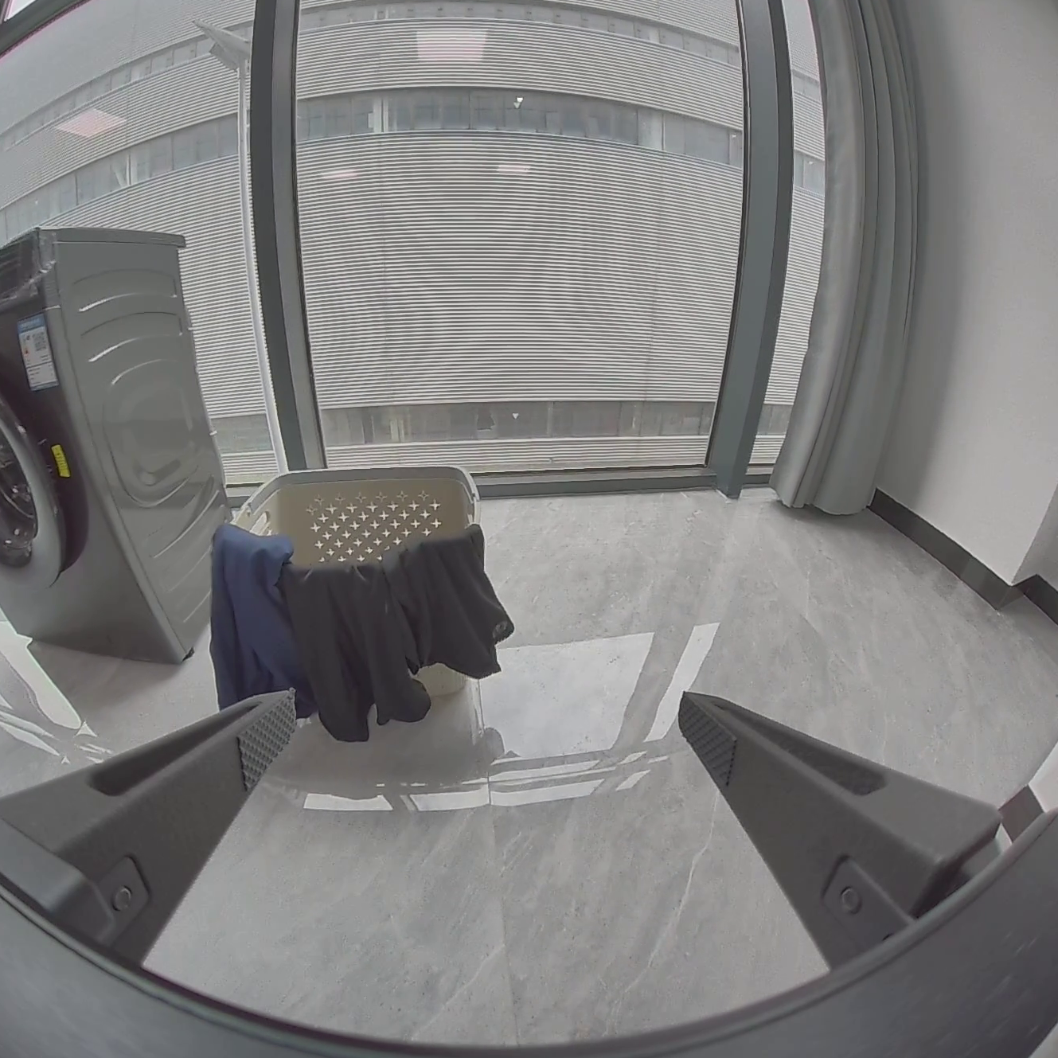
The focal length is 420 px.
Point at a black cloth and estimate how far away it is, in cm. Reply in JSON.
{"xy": [440, 585], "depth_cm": 53.5}
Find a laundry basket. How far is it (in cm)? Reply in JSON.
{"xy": [334, 513], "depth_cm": 77.8}
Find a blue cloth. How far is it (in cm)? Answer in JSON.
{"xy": [255, 653], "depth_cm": 54.6}
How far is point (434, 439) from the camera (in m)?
1.38
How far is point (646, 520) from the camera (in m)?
1.26
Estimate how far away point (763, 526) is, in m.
1.20
